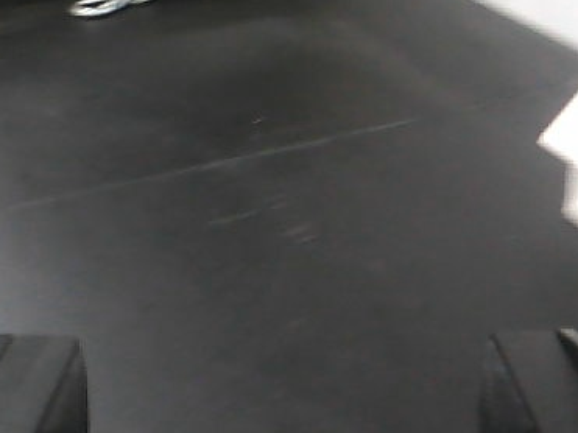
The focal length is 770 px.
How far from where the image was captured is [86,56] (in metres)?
0.727

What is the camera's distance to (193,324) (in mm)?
415

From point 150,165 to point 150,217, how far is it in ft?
0.224

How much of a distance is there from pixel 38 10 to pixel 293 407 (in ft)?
2.037

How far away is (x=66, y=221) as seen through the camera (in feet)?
1.624

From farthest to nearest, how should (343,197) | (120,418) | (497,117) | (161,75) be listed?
(161,75) → (497,117) → (343,197) → (120,418)

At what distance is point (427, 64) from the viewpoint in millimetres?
726

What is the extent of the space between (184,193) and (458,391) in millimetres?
236

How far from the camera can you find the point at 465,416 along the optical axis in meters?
0.369

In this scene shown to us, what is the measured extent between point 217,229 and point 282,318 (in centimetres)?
9.5

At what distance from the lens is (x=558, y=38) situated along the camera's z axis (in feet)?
2.533

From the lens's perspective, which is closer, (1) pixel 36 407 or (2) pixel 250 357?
(1) pixel 36 407

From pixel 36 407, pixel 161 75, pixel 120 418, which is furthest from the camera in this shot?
pixel 161 75

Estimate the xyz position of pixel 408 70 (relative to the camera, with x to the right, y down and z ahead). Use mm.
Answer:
(112, -137, 712)

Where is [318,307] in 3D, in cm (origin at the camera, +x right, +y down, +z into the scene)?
(1.7, 5.1, 43.1)

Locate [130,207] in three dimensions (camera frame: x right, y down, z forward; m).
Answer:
(-0.106, -0.006, 0.511)

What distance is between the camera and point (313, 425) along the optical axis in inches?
14.21

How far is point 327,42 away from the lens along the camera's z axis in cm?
77.3

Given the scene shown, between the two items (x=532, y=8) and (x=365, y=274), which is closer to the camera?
(x=365, y=274)

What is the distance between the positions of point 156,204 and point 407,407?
0.744ft

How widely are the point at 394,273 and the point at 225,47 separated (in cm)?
38.2

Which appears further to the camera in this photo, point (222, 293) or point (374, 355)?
point (222, 293)

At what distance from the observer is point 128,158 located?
0.569 m
